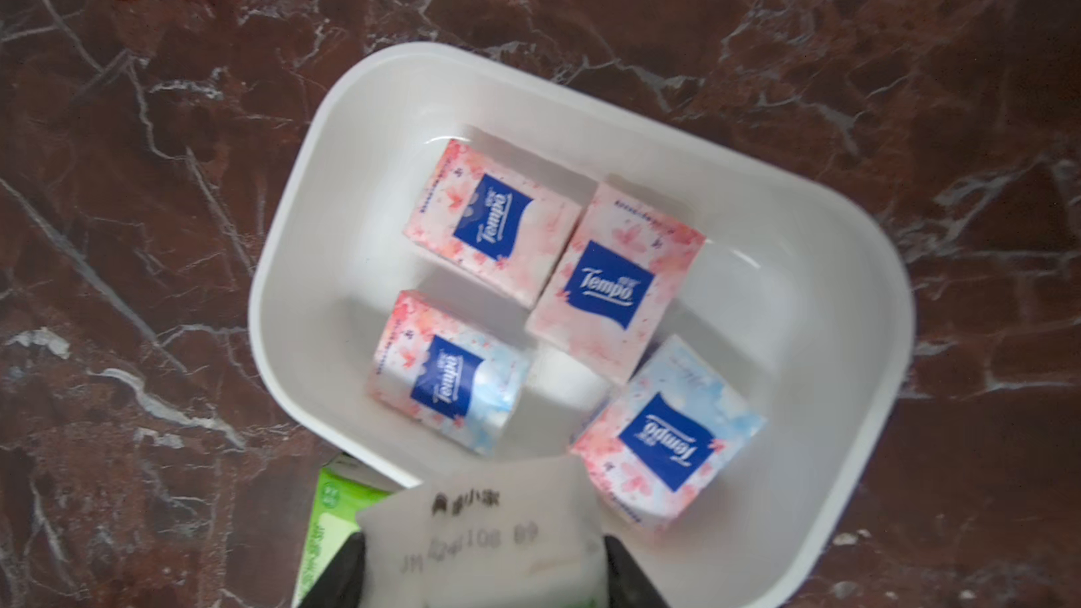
> Is the pink packet at (625, 263) less than 2 centimeters wide from edge to edge?
No.
> What horizontal direction, left or right, takes the green packet at (355, 487) to the white storage box at (794, 310) in this picture?
Right.
> With the pink packet at (625, 263) as the goal, is the required motion of the white storage box at (794, 310) to the left or to the right in the image?
Left.
> To reach the green packet at (355, 487) in this image, which way should the white storage box at (794, 310) go vertically?
Down.
> Which way does the green packet at (355, 487) have to go in the picture to reach the pink packet at (625, 263)? Up or down?
Up.
